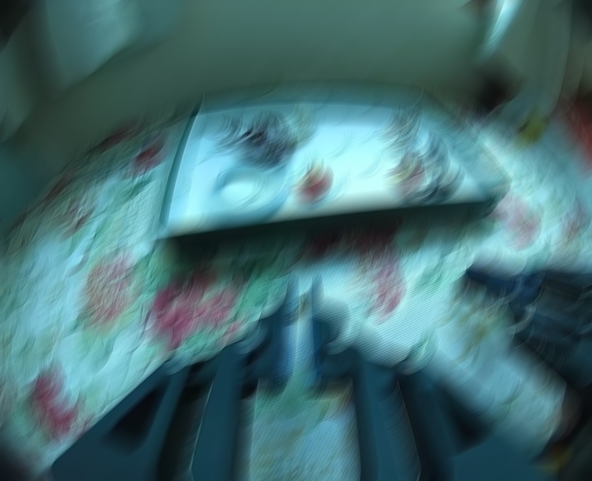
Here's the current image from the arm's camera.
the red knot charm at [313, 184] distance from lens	19.8 cm
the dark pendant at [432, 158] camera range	23.2 cm
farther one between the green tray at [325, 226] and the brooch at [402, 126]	the brooch
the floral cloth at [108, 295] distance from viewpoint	14.8 cm
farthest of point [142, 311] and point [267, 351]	point [142, 311]
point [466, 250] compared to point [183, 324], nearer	point [183, 324]
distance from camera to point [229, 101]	26.2 cm
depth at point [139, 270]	16.1 cm
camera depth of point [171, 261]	16.8 cm
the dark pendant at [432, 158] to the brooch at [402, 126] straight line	6.6 cm
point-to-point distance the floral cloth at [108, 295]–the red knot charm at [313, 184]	20.3 cm
